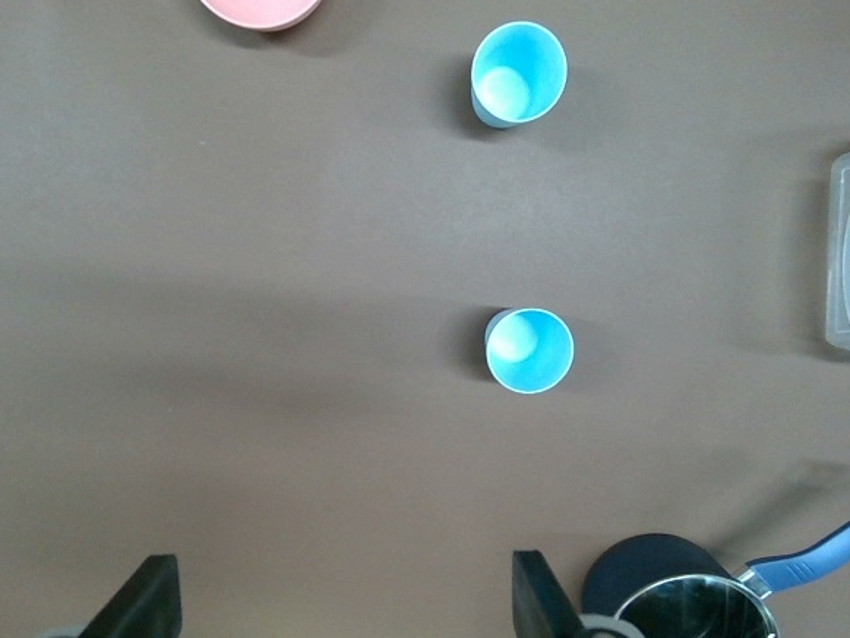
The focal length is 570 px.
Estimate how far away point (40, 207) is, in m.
0.564
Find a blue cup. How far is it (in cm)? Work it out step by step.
Location: (530, 343)
Edge pixels: (486, 351), (572, 351)
Span in pixels = 572 - 486 = 86 px
Real span ~ 8.7 cm
Depth = focal length * real span / span in pixels = 570 * 8.7 / 86 = 57.7 cm
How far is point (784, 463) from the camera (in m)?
0.593
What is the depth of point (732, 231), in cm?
54.6
